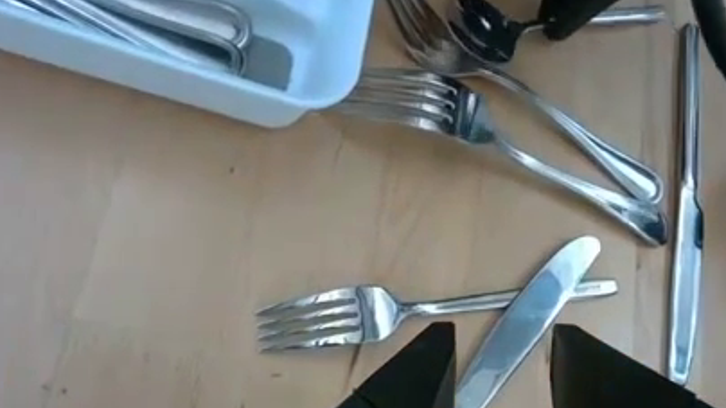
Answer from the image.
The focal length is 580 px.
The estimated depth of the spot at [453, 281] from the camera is 9.7 inches.
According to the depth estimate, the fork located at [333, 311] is 8.6 inches from the camera.
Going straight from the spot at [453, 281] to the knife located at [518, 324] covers 1.4 inches.
